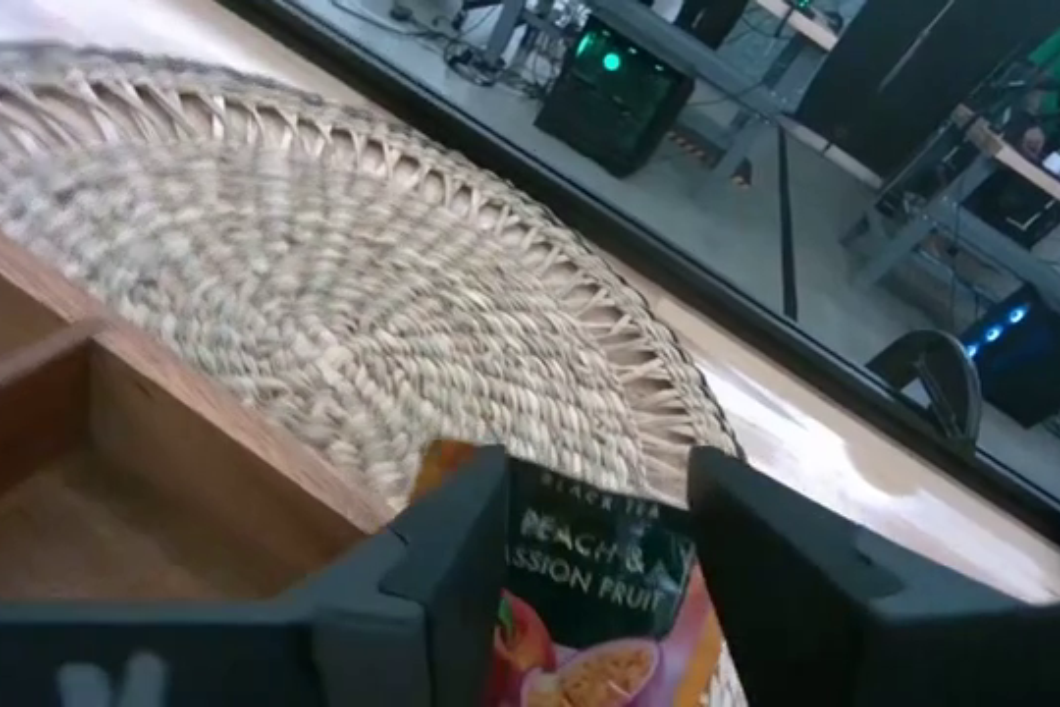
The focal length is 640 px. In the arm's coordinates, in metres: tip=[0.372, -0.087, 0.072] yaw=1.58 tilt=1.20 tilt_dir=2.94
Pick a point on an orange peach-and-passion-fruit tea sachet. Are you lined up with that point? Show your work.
Orange peach-and-passion-fruit tea sachet: at (607, 629)
Going straight down, the gripper lands at: (577, 486)
Error right in the image ≈ 0.012 m
Error up in the image ≈ -0.018 m
Image right, in the arm's axes = (cos(yaw), sin(yaw)) = (cos(1.58), sin(1.58)) = (-0.009, 1.000)
Image up, in the arm's axes = (-sin(yaw), cos(yaw)) = (-1.000, -0.009)
Move = error right × image right + error up × image up = 0.012 × (-0.009, 1.000) + (-0.018) × (-1.000, -0.009) = (0.018, 0.012) m
Goal = tip + move = (0.372, -0.087) + (0.018, 0.012) = (0.390, -0.075) m
Length of the move = √(0.018² + 0.012²) = 0.022 m
Lined up (within 0.02 m)? 0.022 ≥ 0.02, so no
